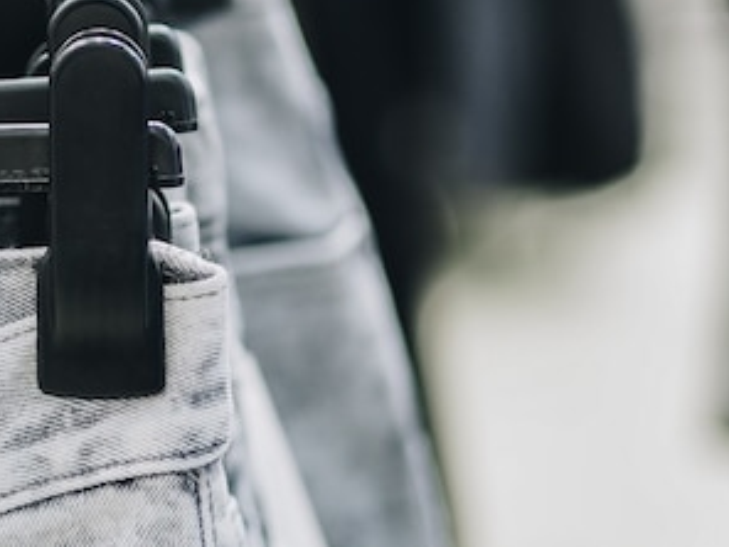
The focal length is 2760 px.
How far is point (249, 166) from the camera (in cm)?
80.3
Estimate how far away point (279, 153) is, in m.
0.81
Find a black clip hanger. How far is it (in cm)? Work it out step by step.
Position in the image: (102, 227)
Edges: (97, 30), (102, 395)
Apparent size = √((102 − 97)² + (395 − 30)²) = 365 px
Physical size ≈ 7.2 cm
Depth = focal length × physical size / apparent size = 2760 × 7.2 / 365 = 54.4 cm
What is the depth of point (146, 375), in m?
0.55
